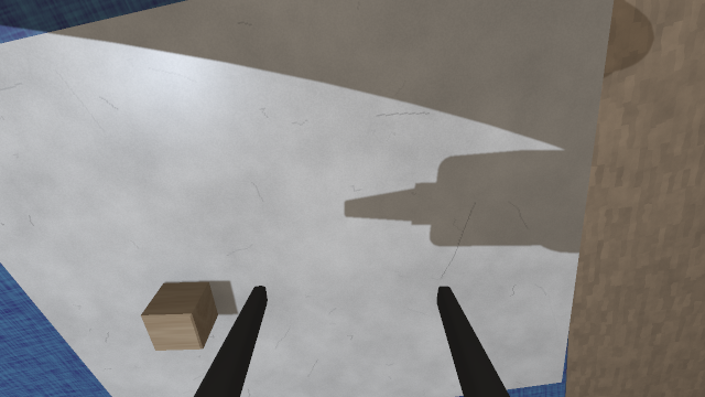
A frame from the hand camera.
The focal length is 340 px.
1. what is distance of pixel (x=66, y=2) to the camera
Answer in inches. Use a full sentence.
The range from the camera to pixel (x=66, y=2) is 5.6 in.
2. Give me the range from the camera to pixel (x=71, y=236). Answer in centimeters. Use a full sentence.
Pixel (x=71, y=236) lies at roughly 19.3 cm from the camera.
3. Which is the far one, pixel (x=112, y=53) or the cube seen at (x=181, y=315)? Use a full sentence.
Out of pixel (x=112, y=53) and the cube seen at (x=181, y=315), the one further from the camera is the cube seen at (x=181, y=315).
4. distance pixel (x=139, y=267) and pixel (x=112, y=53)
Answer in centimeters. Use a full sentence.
Measured point to point, pixel (x=139, y=267) and pixel (x=112, y=53) are 12.0 cm apart.
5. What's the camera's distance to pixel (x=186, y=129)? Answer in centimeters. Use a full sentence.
The range from the camera to pixel (x=186, y=129) is 16.6 cm.
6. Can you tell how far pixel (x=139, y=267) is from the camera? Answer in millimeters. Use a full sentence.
Relative to the camera, pixel (x=139, y=267) sits at a depth of 204 mm.
